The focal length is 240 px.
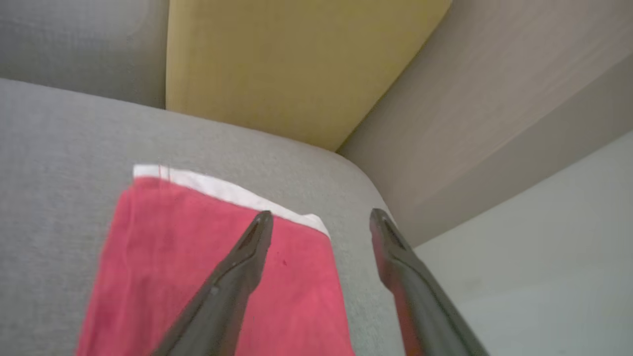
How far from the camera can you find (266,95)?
0.330 metres

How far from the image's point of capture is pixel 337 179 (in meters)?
0.309

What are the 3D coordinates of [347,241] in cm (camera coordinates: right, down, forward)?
(3.3, 4.6, 25.6)

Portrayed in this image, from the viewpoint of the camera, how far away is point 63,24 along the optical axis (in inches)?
10.50

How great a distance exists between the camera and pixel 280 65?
0.299m

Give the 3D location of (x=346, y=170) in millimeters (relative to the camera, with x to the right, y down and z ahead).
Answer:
(42, -39, 342)

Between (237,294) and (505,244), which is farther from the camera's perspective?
(505,244)

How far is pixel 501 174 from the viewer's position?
13.33 inches

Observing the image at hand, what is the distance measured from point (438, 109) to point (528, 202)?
24.6cm

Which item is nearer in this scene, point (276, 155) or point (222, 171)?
point (222, 171)

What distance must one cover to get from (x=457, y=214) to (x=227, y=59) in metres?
0.446

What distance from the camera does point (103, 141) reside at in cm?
17.9

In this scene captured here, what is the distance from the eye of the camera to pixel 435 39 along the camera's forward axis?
0.343 m

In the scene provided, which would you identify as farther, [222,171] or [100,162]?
[222,171]

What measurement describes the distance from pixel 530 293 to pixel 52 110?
662 mm

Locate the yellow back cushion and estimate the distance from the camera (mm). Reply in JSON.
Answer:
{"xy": [297, 65], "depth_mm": 303}

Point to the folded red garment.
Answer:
[163, 257]

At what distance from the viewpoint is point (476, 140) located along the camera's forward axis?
30.5 cm

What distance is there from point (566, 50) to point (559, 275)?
0.341 meters
